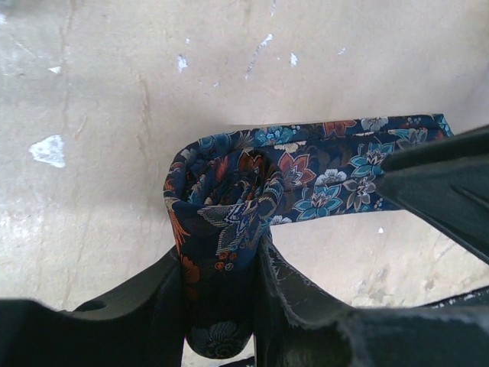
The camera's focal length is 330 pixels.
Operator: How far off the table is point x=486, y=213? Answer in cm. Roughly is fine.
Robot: 10 cm
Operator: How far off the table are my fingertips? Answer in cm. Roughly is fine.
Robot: 7 cm
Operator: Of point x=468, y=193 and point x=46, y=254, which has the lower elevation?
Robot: point x=46, y=254
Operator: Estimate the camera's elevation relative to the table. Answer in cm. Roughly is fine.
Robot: 20 cm
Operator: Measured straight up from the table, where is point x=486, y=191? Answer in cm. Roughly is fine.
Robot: 10 cm
